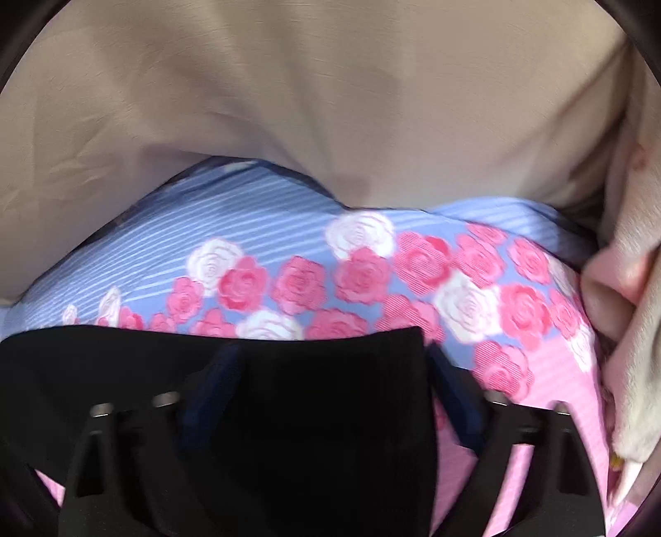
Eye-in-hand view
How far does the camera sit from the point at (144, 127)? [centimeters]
8 cm

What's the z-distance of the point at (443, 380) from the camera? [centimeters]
8 cm

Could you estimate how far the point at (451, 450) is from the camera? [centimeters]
9 cm

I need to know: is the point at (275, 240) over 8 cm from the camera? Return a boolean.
true

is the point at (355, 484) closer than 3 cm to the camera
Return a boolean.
false

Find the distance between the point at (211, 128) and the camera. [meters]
0.10 m

